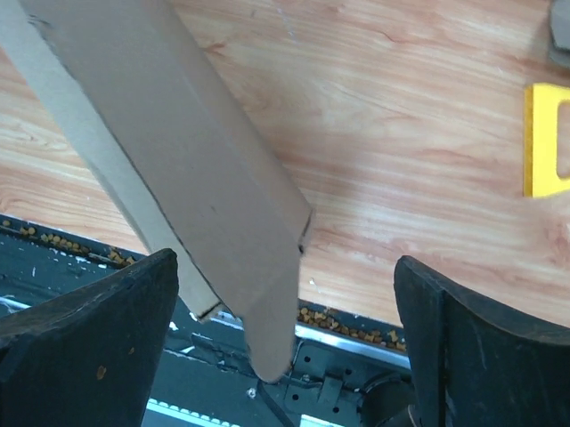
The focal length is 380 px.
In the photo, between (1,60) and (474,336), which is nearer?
(474,336)

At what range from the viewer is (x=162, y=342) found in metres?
0.134

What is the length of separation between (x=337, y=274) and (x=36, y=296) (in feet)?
0.983

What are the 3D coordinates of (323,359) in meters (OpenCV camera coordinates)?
(0.037, 0.138, 0.361)

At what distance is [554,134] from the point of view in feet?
1.011

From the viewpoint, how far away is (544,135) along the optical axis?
0.309 m

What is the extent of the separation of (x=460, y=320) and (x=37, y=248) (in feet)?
1.356

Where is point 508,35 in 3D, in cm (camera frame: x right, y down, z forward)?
(19.3, -15.4, 31.8)

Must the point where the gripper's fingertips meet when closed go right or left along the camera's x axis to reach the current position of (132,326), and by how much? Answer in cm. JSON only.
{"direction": "left", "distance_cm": 4.3}

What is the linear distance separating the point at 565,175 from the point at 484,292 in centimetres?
12.4

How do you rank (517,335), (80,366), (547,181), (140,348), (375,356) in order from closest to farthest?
(517,335) → (80,366) → (140,348) → (547,181) → (375,356)

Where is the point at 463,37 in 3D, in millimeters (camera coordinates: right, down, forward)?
(155, -153, 322)

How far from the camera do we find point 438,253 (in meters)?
0.343

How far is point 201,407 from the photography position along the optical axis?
378 mm

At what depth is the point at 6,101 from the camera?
0.371 metres

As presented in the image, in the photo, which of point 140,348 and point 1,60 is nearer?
point 140,348

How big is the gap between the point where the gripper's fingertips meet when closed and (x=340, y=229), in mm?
207

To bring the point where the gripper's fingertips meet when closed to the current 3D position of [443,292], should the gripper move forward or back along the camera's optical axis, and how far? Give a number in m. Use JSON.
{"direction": "back", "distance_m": 0.055}

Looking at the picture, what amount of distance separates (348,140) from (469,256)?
153 millimetres

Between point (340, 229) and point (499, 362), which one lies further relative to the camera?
point (340, 229)

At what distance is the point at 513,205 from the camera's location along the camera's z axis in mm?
332

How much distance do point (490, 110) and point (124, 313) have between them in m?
0.336

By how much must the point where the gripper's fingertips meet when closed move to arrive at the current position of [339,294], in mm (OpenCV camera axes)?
(52, 58, 207)

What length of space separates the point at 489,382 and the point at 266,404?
34.1cm

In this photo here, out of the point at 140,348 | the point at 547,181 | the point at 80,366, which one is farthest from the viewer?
the point at 547,181

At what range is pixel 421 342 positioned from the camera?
0.356 ft

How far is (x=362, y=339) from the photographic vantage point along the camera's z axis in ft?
1.194
